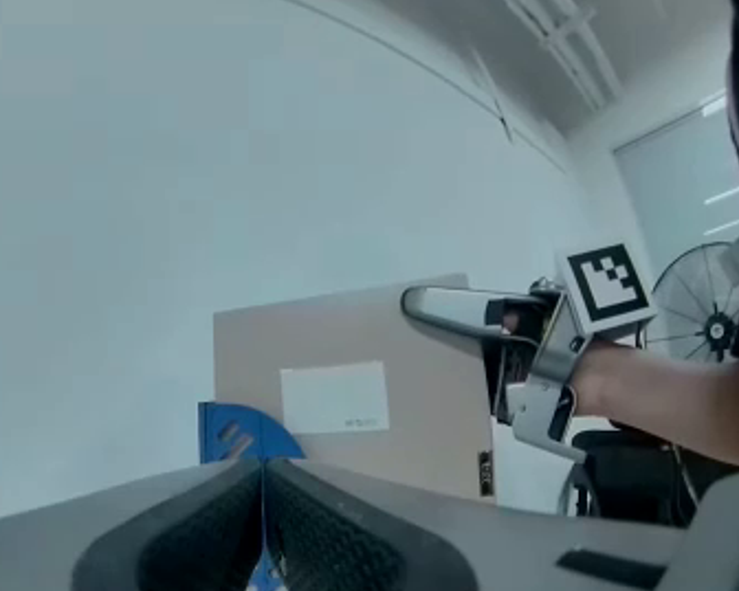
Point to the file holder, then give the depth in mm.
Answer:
(245, 429), 276 mm

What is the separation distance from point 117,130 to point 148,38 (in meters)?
0.261

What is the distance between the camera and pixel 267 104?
2.066 feet

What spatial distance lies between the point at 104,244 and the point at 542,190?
5.859ft

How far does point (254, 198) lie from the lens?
1.838 ft

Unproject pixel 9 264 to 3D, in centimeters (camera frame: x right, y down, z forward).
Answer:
(-47.1, -4.9, 27.3)

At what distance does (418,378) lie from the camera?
28.7 cm

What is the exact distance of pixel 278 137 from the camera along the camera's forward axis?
0.628 metres

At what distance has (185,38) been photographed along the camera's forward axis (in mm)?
531

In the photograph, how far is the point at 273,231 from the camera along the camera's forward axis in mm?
574

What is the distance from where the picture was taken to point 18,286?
0.279 metres

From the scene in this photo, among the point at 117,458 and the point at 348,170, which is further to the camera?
the point at 348,170

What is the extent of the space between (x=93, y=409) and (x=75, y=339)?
4.04 inches

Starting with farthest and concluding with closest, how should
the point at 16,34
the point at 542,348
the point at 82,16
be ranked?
the point at 82,16, the point at 16,34, the point at 542,348

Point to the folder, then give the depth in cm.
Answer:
(348, 392), 28.6 cm

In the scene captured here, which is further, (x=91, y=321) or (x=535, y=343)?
(x=91, y=321)

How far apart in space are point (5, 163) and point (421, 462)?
0.664 metres

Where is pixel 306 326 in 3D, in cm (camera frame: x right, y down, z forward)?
(-5.6, 2.8, 30.0)

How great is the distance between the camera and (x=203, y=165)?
50.5cm
